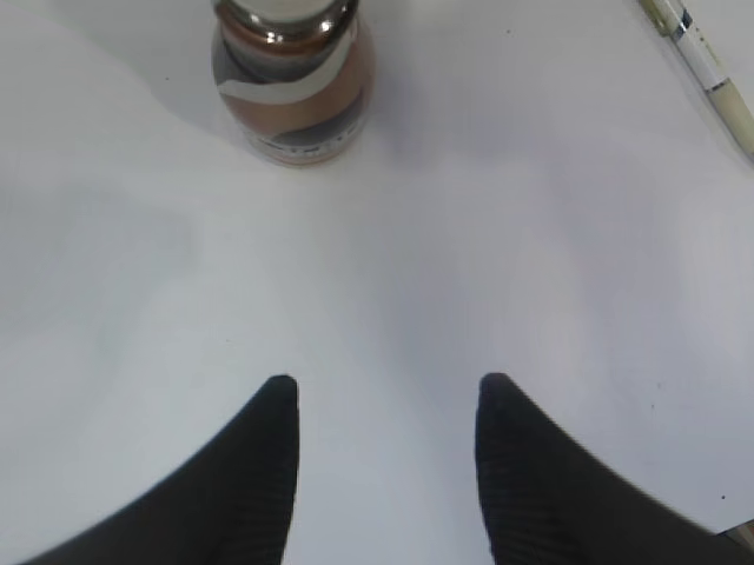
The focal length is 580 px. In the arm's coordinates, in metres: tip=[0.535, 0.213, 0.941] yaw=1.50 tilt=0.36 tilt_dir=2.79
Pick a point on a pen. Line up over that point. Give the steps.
Pen: at (672, 18)
Where the gripper would land: (348, 321)
Offset right in the image ≈ 0.162 m
Offset up in the image ≈ 0.155 m
Image right, in the arm's axes = (cos(yaw), sin(yaw)) = (cos(1.50), sin(1.50)) = (0.071, 0.997)
Image up, in the arm's axes = (-sin(yaw), cos(yaw)) = (-0.997, 0.071)
Move = offset right * image right + offset up * image up = 0.162 * (0.071, 0.997) + 0.155 * (-0.997, 0.071) = (-0.143, 0.173) m
New position = tip + move = (0.535, 0.213) + (-0.143, 0.173) = (0.392, 0.386) m
Distance to move = sqrt((-0.143)^2 + 0.173^2) = 0.224 m
Lined up already (within 0.02 m)? 0.224 >= 0.02, so no
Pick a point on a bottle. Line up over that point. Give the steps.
Bottle: at (291, 59)
Where the gripper would land: (348, 321)
Offset right in the image ≈ -0.023 m
Offset up in the image ≈ 0.086 m
Image right, in the arm's axes = (cos(yaw), sin(yaw)) = (cos(1.50), sin(1.50)) = (0.071, 0.997)
Image up, in the arm's axes = (-sin(yaw), cos(yaw)) = (-0.997, 0.071)
Move = offset right * image right + offset up * image up = -0.023 * (0.071, 0.997) + 0.086 * (-0.997, 0.071) = (-0.087, -0.017) m
New position = tip + move = (0.535, 0.213) + (-0.087, -0.017) = (0.448, 0.196) m
Distance to move = sqrt((-0.087)^2 + (-0.017)^2) = 0.089 m
Lined up already (within 0.02 m)? 0.089 >= 0.02, so no
